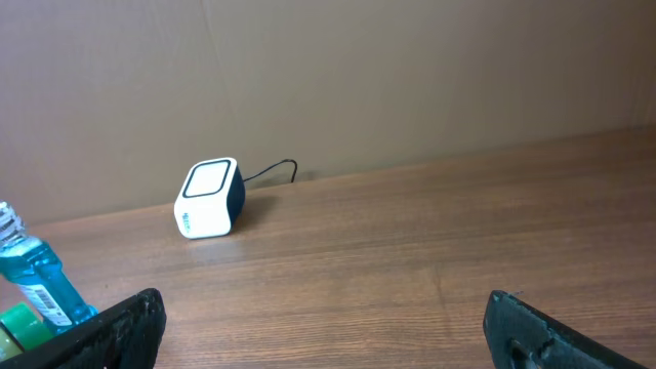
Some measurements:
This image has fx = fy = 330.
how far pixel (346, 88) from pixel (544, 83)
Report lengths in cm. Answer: 32.9 cm.
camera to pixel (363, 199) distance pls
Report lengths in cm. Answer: 53.4 cm.
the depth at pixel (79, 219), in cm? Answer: 70.8 cm.
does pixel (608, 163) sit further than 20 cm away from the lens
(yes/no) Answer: Yes.
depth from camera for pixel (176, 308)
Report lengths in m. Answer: 0.390 m.
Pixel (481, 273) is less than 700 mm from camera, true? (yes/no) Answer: Yes.
